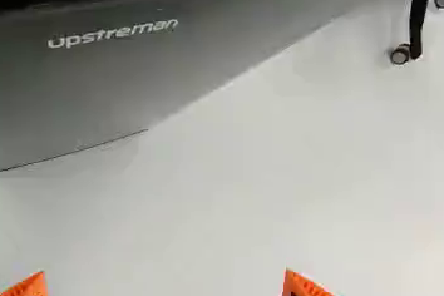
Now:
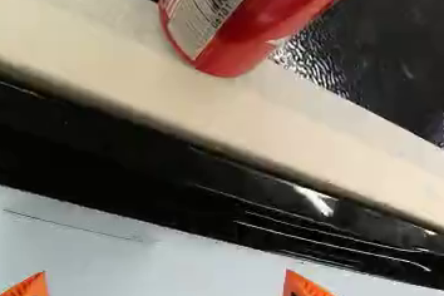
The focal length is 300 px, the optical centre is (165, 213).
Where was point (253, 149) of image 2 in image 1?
out of view
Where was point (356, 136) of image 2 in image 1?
out of view
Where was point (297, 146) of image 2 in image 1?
out of view
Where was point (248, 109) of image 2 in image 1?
out of view
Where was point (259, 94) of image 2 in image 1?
out of view
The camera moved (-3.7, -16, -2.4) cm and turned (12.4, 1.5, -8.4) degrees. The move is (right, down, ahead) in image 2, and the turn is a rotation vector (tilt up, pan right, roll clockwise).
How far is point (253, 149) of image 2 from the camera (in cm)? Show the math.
Same point in image 1: out of view, so can't triangulate
Depth ≈ 14.4 cm
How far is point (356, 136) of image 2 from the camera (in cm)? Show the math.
Same point in image 1: out of view, so can't triangulate
Depth ≈ 16.8 cm
